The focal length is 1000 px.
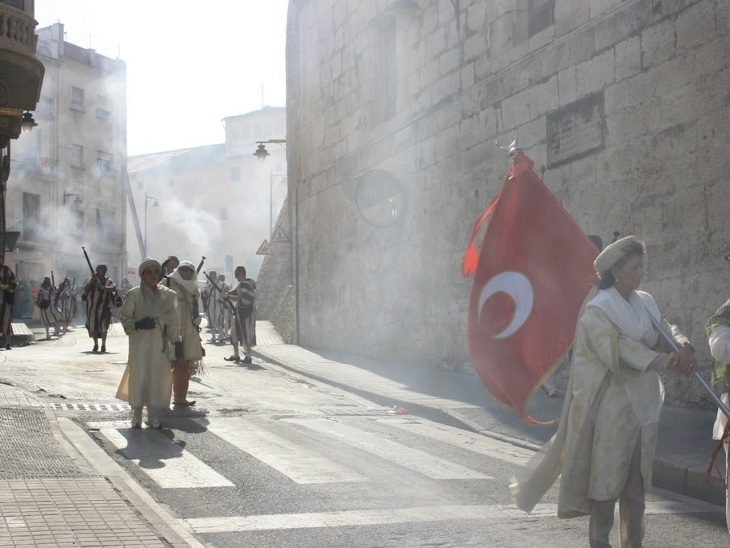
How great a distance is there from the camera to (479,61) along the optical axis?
14427mm

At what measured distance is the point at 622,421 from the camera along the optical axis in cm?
473

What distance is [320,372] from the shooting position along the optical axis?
15.8 m

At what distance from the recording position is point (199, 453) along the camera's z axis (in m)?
8.15

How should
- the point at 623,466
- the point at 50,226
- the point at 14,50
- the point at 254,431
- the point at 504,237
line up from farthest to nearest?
the point at 50,226, the point at 14,50, the point at 254,431, the point at 504,237, the point at 623,466

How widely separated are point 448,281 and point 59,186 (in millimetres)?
44084

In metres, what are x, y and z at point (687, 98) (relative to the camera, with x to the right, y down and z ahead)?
(3.25, -1.76, 10.06)

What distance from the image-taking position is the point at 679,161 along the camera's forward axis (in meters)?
10.2

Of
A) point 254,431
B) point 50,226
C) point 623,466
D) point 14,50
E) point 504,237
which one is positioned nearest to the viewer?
point 623,466

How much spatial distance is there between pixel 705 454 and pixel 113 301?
14.4m

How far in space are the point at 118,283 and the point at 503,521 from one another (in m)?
53.9

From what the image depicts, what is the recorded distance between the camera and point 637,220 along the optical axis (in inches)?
431

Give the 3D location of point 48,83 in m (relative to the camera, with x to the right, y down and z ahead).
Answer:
(-17.58, -10.55, 55.17)

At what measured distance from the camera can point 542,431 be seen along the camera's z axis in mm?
9654

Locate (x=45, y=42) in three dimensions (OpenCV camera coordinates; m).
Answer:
(-18.03, -13.07, 56.04)

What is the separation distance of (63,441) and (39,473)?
1.48 metres

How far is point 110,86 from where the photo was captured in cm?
6035

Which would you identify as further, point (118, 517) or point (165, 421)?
point (165, 421)

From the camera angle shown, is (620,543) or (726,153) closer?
(620,543)

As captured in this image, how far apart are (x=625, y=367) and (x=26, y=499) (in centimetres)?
347

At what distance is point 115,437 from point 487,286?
3664 millimetres

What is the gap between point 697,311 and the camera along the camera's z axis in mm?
9962

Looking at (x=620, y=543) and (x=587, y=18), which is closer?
(x=620, y=543)
